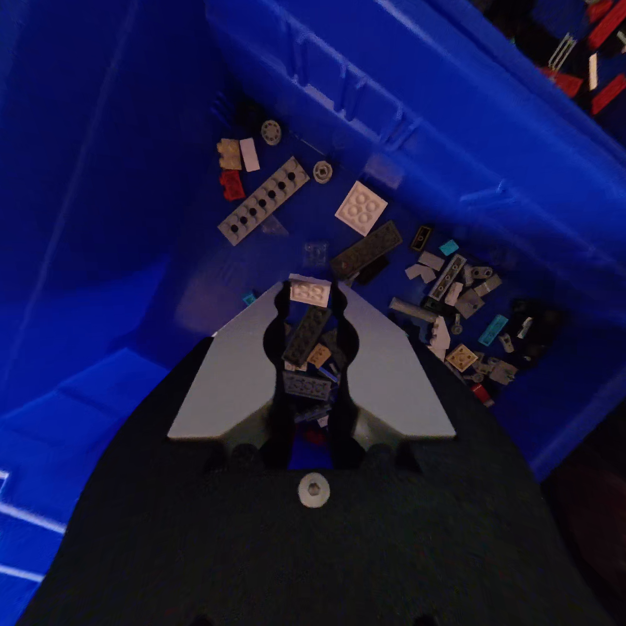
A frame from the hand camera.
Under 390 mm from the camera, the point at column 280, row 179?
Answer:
yes
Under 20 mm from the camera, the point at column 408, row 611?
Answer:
no
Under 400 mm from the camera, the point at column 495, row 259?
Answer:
yes
